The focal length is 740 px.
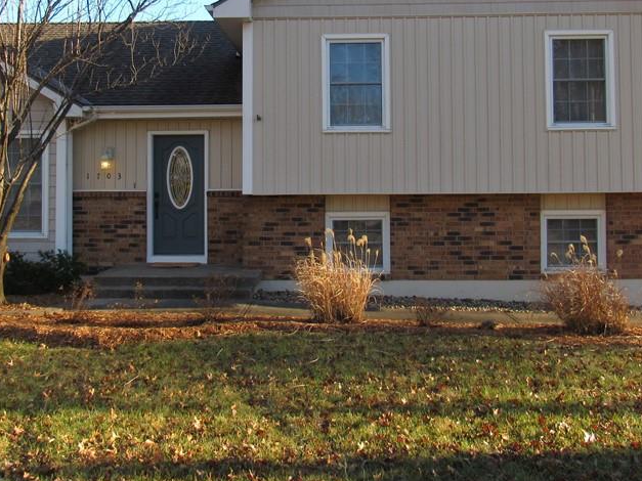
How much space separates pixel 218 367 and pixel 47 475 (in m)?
2.49

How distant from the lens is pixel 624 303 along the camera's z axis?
8465 millimetres

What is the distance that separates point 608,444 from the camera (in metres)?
4.91

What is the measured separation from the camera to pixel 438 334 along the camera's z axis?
829 cm

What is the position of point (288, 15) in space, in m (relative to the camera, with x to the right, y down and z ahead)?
(-0.49, -3.40, 10.97)

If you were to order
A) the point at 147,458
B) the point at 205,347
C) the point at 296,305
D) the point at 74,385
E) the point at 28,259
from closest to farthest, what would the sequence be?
the point at 147,458
the point at 74,385
the point at 205,347
the point at 296,305
the point at 28,259

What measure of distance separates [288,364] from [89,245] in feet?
21.9

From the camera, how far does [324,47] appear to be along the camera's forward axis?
10994 mm

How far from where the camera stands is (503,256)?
11372 mm

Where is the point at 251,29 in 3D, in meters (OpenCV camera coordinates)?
(-1.05, -3.20, 11.01)

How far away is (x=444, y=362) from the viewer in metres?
6.97

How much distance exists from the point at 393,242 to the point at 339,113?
7.04 ft

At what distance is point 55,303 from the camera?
10.6 meters

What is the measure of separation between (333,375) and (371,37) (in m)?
6.16

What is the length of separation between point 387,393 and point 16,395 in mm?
2968

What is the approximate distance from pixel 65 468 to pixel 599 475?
316 cm

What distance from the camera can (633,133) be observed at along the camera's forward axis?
36.0 feet

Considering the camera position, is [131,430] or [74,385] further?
[74,385]

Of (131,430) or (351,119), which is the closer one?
(131,430)

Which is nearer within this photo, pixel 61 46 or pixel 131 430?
pixel 131 430

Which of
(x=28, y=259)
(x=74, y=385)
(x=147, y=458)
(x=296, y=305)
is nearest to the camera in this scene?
(x=147, y=458)

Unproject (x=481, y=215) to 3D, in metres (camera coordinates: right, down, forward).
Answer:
(2.46, -0.39, 11.38)

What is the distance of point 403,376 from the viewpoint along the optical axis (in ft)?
21.4
